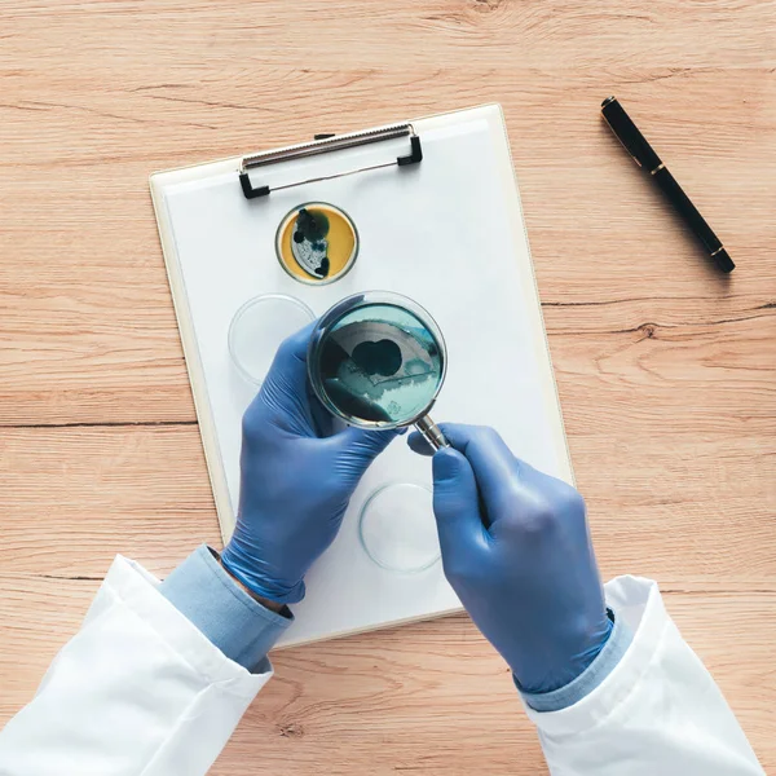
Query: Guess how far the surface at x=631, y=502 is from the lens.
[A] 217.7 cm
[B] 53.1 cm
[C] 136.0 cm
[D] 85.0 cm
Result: D
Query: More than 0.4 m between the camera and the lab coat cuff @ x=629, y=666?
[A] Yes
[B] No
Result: A
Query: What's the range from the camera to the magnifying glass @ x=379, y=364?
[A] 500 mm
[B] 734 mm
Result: B
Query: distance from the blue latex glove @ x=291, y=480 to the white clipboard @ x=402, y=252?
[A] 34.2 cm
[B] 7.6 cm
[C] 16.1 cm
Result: C
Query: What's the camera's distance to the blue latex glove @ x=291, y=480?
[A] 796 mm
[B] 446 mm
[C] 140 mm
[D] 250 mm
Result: A
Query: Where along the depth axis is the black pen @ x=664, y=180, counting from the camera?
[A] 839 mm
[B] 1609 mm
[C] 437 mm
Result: A
